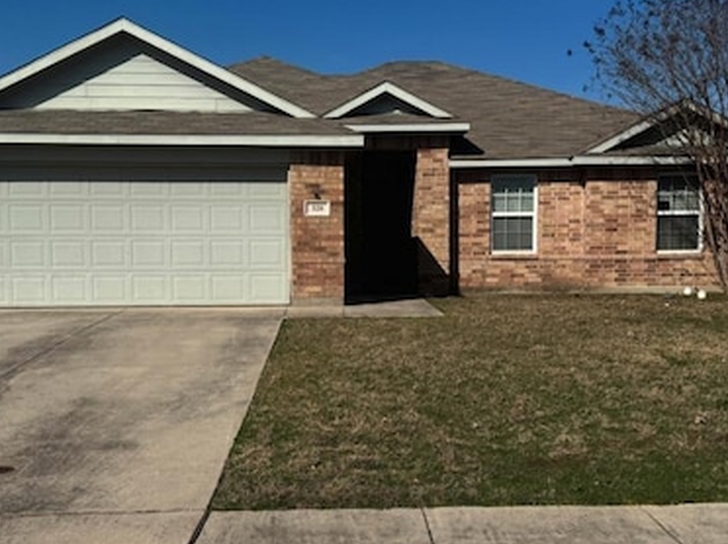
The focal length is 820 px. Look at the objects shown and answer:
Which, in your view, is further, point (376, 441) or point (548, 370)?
point (548, 370)

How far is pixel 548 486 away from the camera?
211 inches

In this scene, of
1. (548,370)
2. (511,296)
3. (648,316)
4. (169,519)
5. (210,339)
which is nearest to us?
(169,519)

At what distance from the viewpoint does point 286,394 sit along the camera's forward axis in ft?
26.0

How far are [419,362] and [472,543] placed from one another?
4.96 metres

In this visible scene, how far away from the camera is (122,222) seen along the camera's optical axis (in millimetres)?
14086

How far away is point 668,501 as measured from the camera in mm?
5100

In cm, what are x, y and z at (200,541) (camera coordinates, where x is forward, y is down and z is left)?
(453, 151, 91)

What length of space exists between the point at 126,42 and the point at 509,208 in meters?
8.64

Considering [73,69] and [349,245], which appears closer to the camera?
[73,69]

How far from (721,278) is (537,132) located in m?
5.22

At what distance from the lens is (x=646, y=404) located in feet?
24.5

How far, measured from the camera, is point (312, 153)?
14075mm

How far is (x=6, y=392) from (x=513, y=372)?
5245mm

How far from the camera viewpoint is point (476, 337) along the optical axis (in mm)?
11297

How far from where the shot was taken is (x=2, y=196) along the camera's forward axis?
14047 mm

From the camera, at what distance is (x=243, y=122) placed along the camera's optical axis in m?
14.5

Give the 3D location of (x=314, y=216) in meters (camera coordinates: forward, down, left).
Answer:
(14.17, -0.96, 0.86)

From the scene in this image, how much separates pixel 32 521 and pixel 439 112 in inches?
548

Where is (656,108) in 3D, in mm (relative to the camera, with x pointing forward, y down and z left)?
(17100, -3395, -6093)

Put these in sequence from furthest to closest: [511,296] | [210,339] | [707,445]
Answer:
1. [511,296]
2. [210,339]
3. [707,445]

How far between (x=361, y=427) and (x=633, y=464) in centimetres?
215
